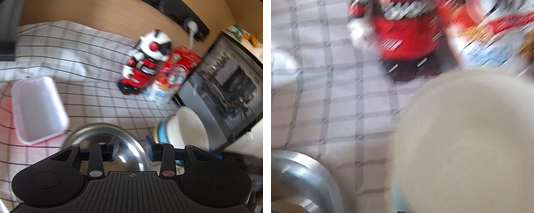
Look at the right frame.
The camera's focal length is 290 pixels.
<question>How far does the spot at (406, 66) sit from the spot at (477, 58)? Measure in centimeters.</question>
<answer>10.7 centimeters</answer>
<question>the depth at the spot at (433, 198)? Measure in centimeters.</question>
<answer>21.8 centimeters</answer>
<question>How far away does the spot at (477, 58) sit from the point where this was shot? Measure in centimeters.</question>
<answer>38.7 centimeters</answer>
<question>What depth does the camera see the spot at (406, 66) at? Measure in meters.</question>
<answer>0.434 meters</answer>
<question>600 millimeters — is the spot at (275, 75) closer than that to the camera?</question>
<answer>Yep</answer>
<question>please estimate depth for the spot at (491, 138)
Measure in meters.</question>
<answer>0.246 meters</answer>
